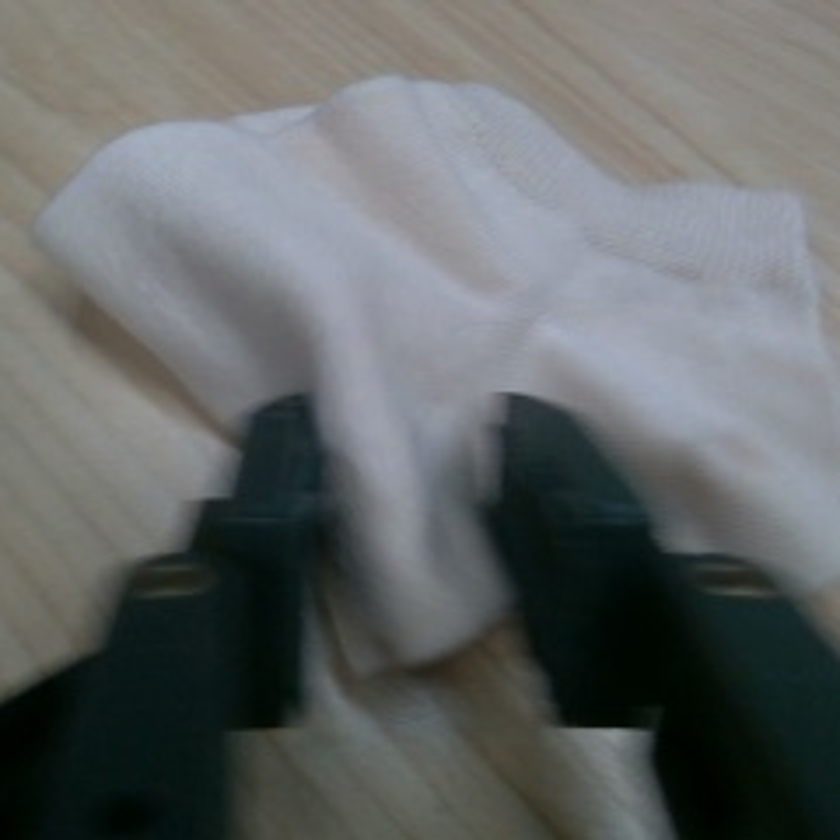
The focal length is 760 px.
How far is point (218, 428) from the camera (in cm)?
10.2
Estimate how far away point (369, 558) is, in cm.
8.6
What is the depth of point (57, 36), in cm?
15.2
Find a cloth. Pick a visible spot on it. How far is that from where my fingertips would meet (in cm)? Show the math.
Where the fingertips would meet: at (405, 463), depth ≈ 11.2 cm
Cloth: at (369, 250), depth ≈ 10.3 cm
Forward = object depth - fingertip depth = 10.3 - 11.2 = -0.9 cm
Right of the fingertips ≈ -0.6 cm
Down from the fingertips ≈ -2.9 cm
Distance = √(forward² + right² + down²) = √((-0.9)² + (-0.6)² + (-2.9)²) = 3.1 cm
